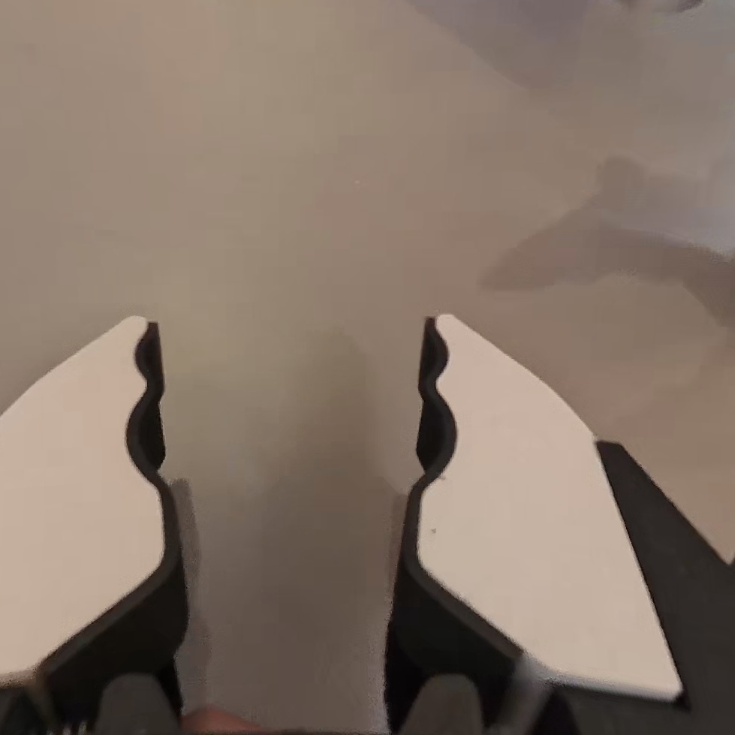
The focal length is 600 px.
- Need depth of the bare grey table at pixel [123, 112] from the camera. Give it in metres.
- Around 0.225 metres.
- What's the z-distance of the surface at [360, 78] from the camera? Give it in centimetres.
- Looks like 25.7 centimetres.
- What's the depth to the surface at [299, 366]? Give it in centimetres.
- 20.1 centimetres, roughly.
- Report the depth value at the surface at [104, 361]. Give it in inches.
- Roughly 4.1 inches.
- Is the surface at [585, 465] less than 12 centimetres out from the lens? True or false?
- True.
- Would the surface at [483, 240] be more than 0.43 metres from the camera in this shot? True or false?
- False.
